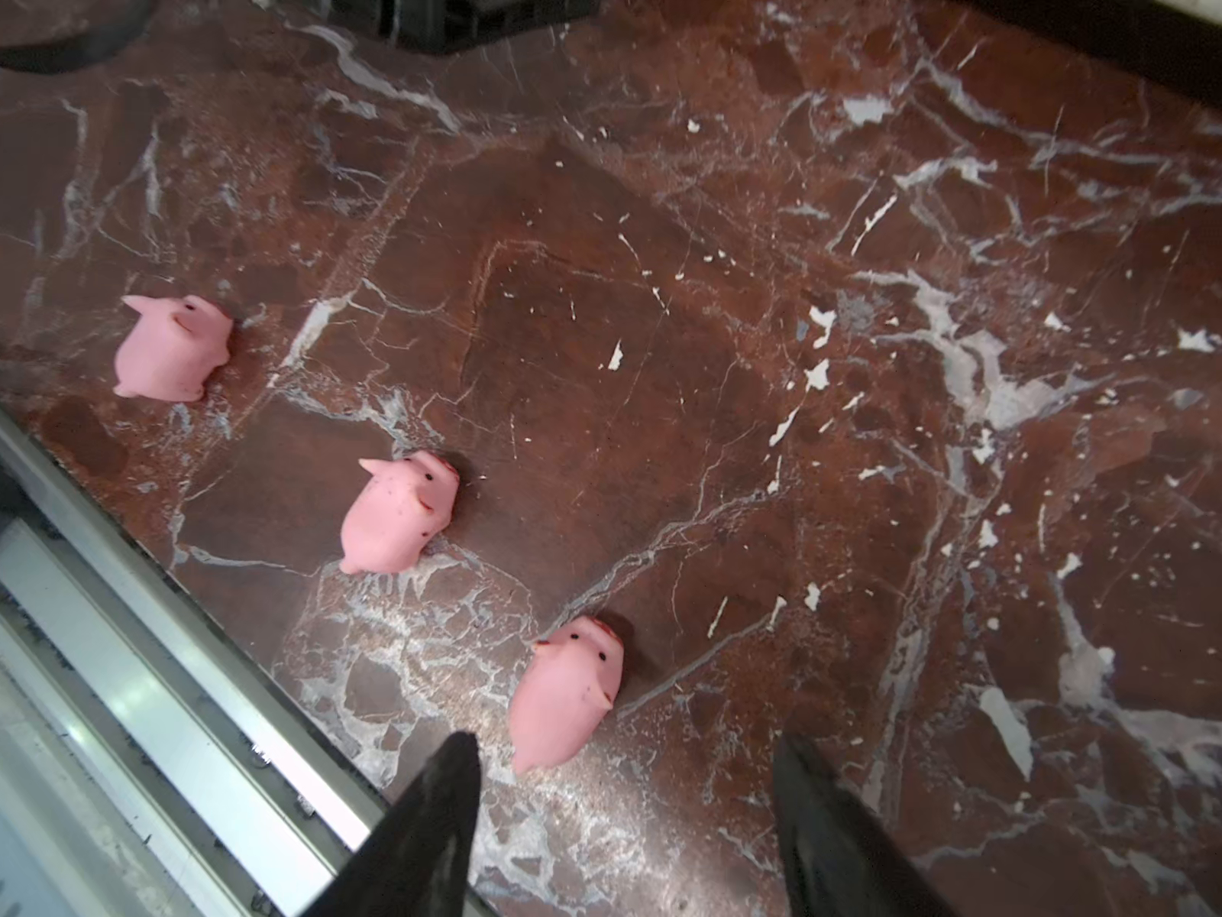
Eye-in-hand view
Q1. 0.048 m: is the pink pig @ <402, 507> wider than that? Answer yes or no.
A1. no

